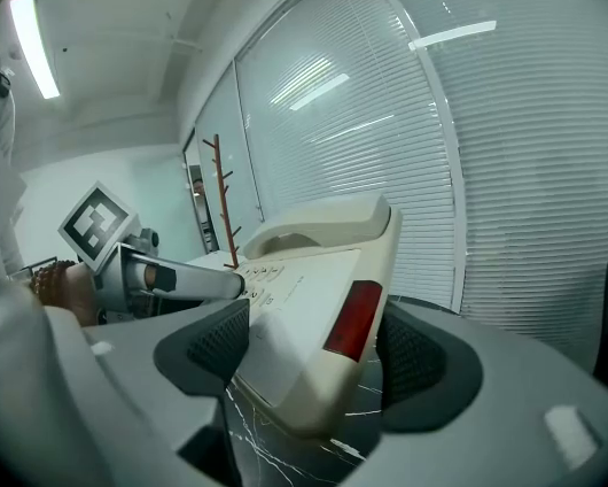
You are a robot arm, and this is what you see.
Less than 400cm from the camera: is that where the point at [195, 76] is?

Yes.

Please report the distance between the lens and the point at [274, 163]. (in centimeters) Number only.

112.5

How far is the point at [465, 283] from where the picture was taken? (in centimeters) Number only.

58.6

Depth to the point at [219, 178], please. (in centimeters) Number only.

120.3

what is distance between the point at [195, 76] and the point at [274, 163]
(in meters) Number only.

2.276

